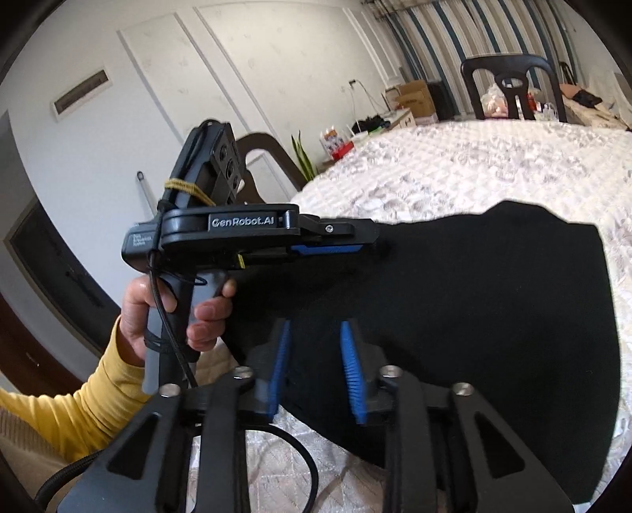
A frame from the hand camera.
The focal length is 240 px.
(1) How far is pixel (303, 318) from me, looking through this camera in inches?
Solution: 6.8 inches
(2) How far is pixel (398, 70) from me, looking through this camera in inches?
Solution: 104.8 inches
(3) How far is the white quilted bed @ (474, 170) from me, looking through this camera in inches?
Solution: 9.5 inches
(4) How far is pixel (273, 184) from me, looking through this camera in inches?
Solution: 62.9 inches
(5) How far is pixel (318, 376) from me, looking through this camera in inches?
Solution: 5.5 inches
